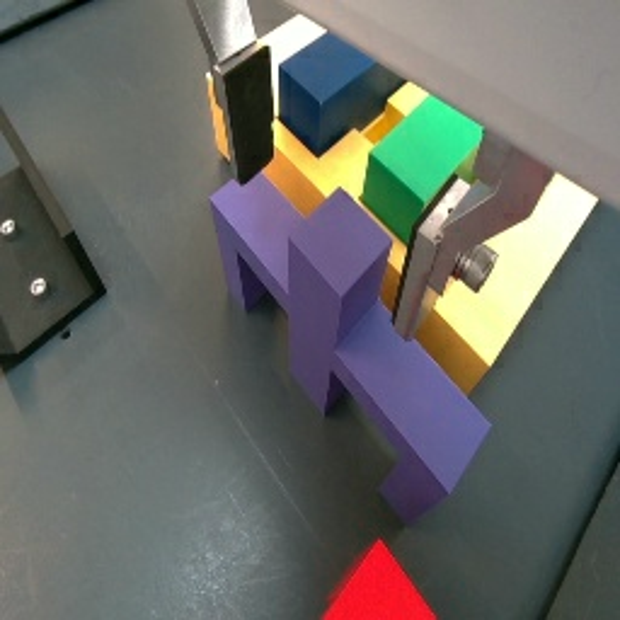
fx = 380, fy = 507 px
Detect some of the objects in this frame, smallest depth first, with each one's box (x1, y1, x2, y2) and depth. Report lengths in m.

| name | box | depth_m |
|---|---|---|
| red block | [325, 540, 436, 620] | 0.130 |
| purple block | [288, 189, 390, 412] | 0.145 |
| purple block | [334, 303, 489, 523] | 0.154 |
| yellow block | [419, 174, 596, 392] | 0.187 |
| purple block | [211, 174, 303, 310] | 0.194 |
| green block | [361, 97, 482, 242] | 0.195 |
| blue block | [279, 34, 404, 155] | 0.215 |
| yellow block | [264, 121, 407, 305] | 0.228 |
| black metal bracket | [0, 107, 104, 371] | 0.251 |
| yellow block | [363, 82, 429, 143] | 0.257 |

